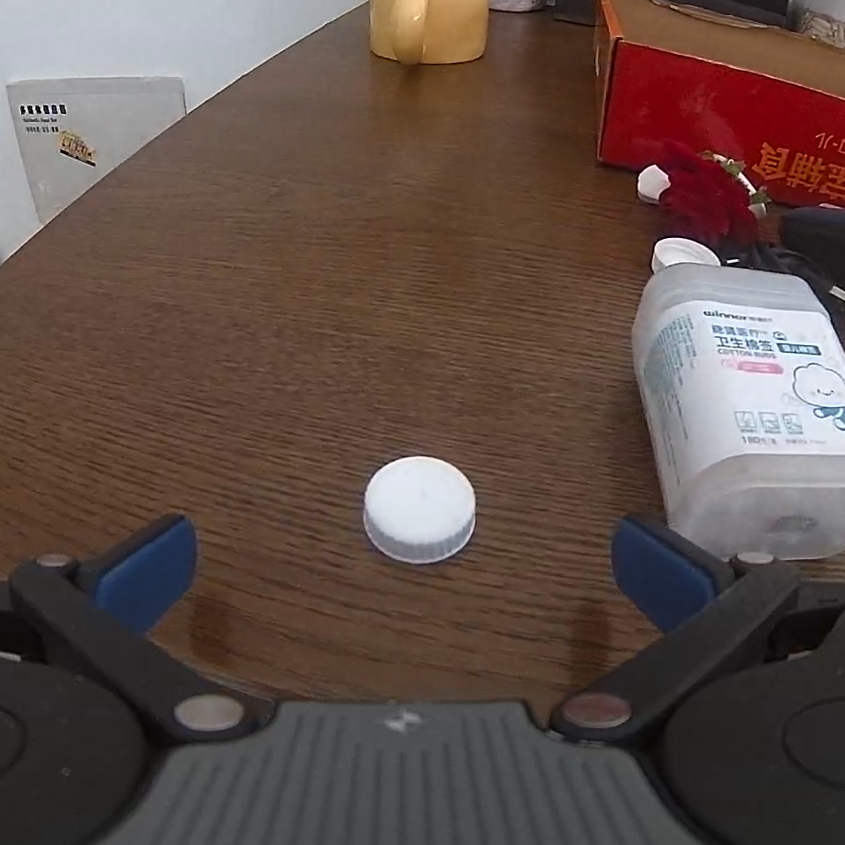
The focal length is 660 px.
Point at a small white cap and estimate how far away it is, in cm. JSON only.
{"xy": [420, 507], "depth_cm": 16.9}
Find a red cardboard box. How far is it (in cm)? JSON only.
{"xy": [824, 123], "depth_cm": 28.2}
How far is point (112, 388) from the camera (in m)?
0.211
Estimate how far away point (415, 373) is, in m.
0.220
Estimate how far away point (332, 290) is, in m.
0.254
